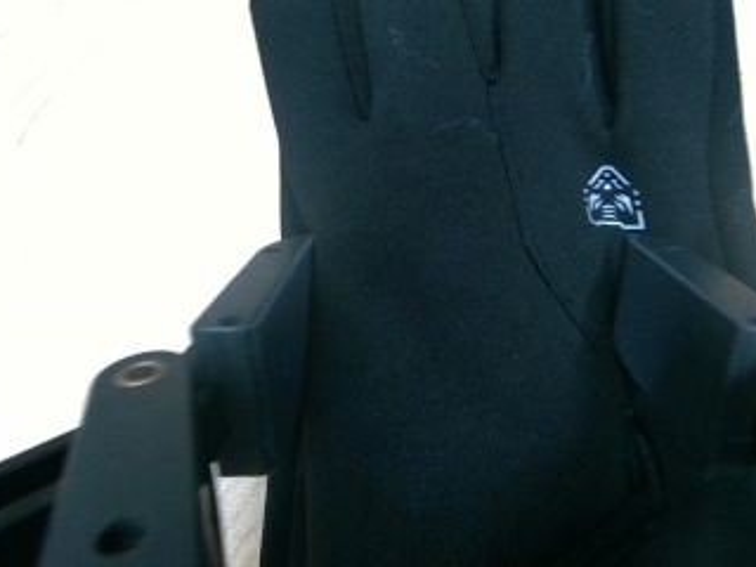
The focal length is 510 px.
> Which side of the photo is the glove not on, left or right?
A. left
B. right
A.
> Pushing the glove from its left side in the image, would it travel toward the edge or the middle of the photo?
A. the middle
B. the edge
B.
